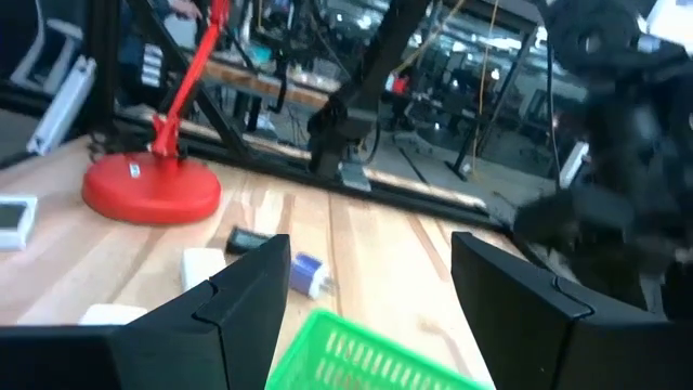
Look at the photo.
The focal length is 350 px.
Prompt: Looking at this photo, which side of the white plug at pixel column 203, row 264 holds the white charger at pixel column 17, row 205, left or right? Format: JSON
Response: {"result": "left"}

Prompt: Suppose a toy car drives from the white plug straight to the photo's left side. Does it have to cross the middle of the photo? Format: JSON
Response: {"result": "no"}

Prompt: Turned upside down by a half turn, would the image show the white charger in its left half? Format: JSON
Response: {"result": "no"}

